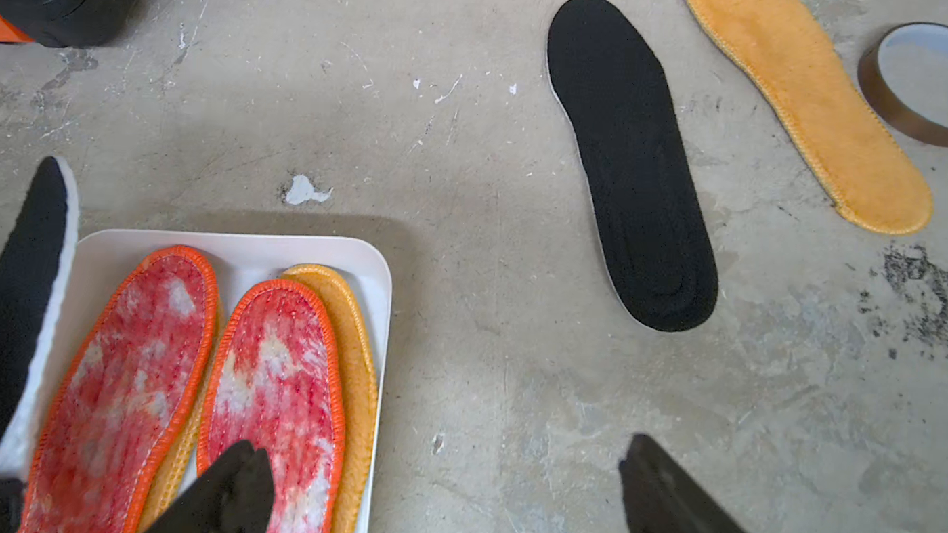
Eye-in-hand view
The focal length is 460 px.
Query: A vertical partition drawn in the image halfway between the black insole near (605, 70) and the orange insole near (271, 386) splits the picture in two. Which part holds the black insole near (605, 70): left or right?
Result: right
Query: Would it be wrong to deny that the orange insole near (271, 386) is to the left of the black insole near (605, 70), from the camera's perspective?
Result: yes
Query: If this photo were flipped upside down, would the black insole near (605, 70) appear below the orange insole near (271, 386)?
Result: yes
